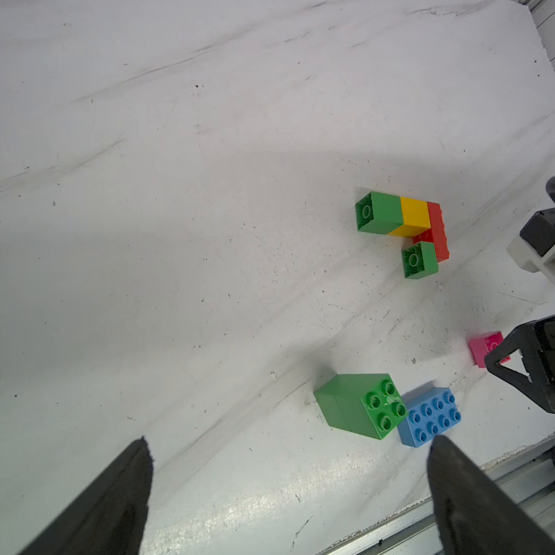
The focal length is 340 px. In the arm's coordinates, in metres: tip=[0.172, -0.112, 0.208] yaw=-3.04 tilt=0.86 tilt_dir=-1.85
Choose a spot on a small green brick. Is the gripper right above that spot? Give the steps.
Small green brick: at (361, 403)
Where the gripper would land: (179, 404)
Error right in the image ≈ 0.119 m
Error up in the image ≈ 0.001 m
Image right, in the arm's axes = (cos(yaw), sin(yaw)) = (cos(-3.04), sin(-3.04)) = (-0.995, -0.101)
Image up, in the arm's axes = (-sin(yaw), cos(yaw)) = (0.101, -0.995)
Move = error right · image right + error up · image up = 0.119 · (-0.995, -0.101) + 0.001 · (0.101, -0.995) = (-0.118, -0.013) m
Goal = tip + move = (0.172, -0.112) + (-0.118, -0.013) = (0.054, -0.125) m
Distance to move = √((-0.118)² + (-0.013)²) = 0.119 m
Lined up (within 0.02 m)? 0.119 ≥ 0.02, so no
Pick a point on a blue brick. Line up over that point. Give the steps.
Blue brick: at (434, 416)
Where the gripper would land: (179, 404)
Error right in the image ≈ 0.238 m
Error up in the image ≈ -0.015 m
Image right, in the arm's axes = (cos(yaw), sin(yaw)) = (cos(-3.04), sin(-3.04)) = (-0.995, -0.101)
Image up, in the arm's axes = (-sin(yaw), cos(yaw)) = (0.101, -0.995)
Move = error right · image right + error up · image up = 0.238 · (-0.995, -0.101) + (-0.015) · (0.101, -0.995) = (-0.238, -0.009) m
Goal = tip + move = (0.172, -0.112) + (-0.238, -0.009) = (-0.066, -0.121) m
Distance to move = √((-0.238)² + (-0.009)²) = 0.238 m
Lined up to begin with (within 0.02 m)? 0.238 ≥ 0.02, so no
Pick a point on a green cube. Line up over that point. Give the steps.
Green cube: at (421, 264)
Where the gripper would land: (179, 404)
Error right in the image ≈ 0.241 m
Error up in the image ≈ 0.127 m
Image right, in the arm's axes = (cos(yaw), sin(yaw)) = (cos(-3.04), sin(-3.04)) = (-0.995, -0.101)
Image up, in the arm's axes = (-sin(yaw), cos(yaw)) = (0.101, -0.995)
Move = error right · image right + error up · image up = 0.241 · (-0.995, -0.101) + 0.127 · (0.101, -0.995) = (-0.227, -0.151) m
Goal = tip + move = (0.172, -0.112) + (-0.227, -0.151) = (-0.055, -0.263) m
Distance to move = √((-0.227)² + (-0.151)²) = 0.273 m
Lined up to begin with (within 0.02 m)? 0.273 ≥ 0.02, so no
